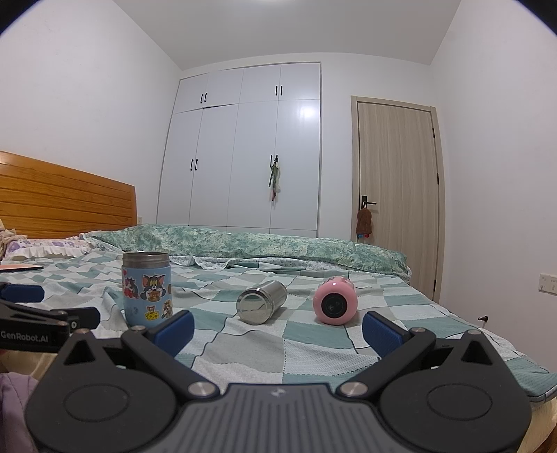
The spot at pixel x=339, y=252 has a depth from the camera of 3.7 feet.
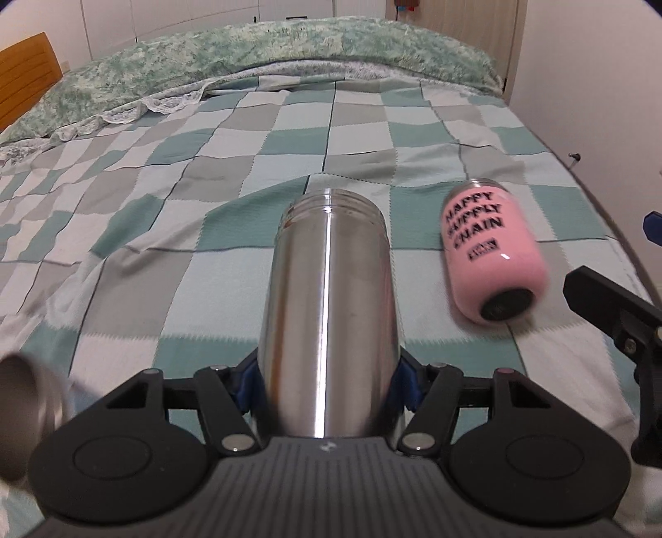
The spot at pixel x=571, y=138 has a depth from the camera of 3.9 feet.
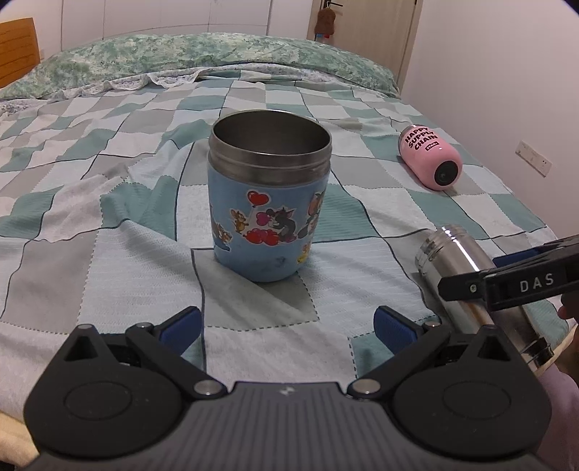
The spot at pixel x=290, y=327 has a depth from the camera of 0.6 feet.
